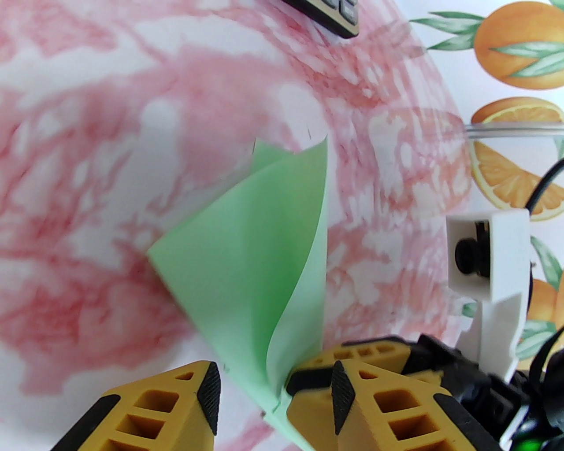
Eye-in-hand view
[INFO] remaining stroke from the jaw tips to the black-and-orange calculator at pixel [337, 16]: 12.0 cm
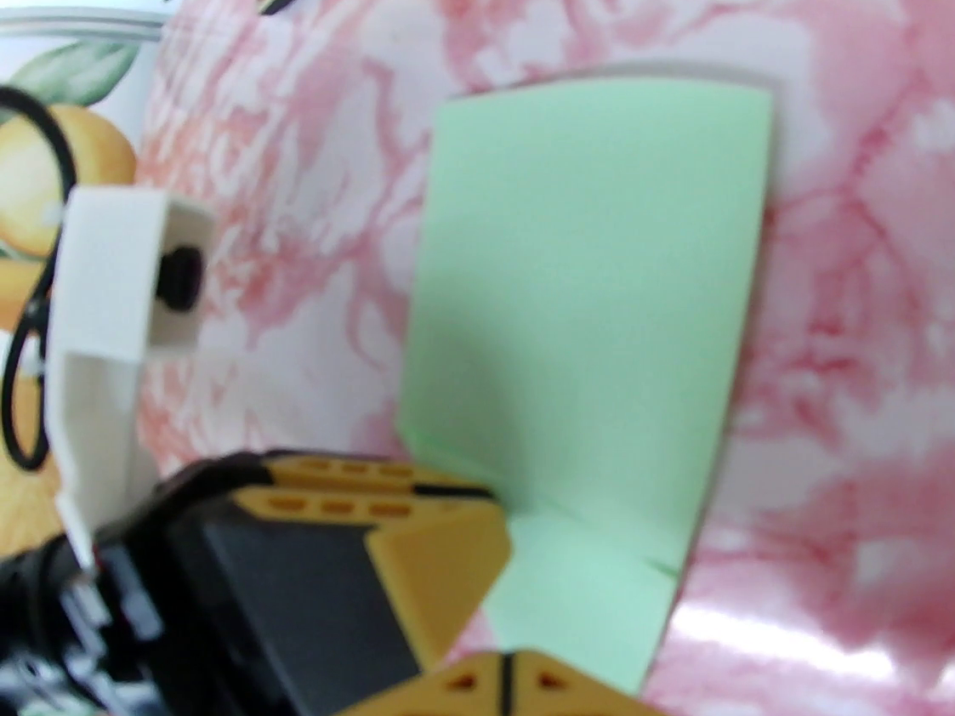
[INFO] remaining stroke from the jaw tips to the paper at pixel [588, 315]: 6.8 cm
